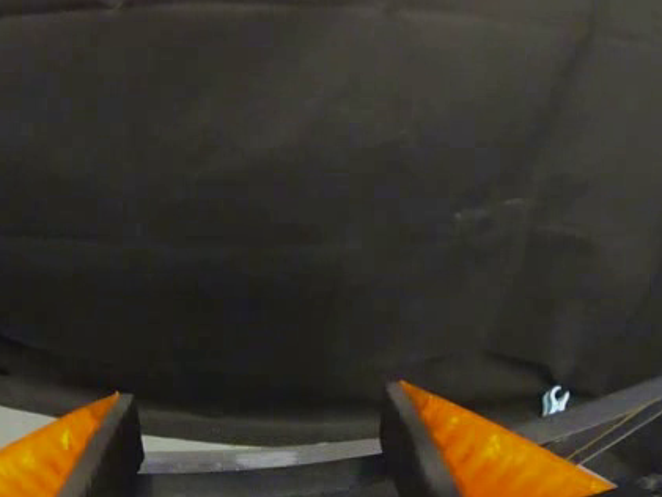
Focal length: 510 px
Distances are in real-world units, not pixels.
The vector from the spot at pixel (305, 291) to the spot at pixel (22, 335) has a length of 58.6 centimetres.
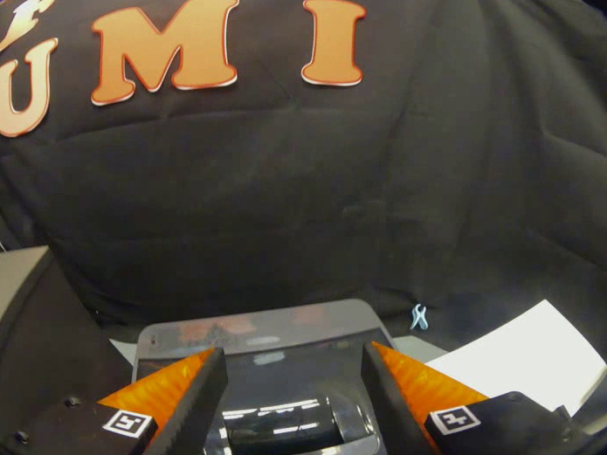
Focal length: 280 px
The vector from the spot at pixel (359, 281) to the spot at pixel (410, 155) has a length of 56.2 centimetres.
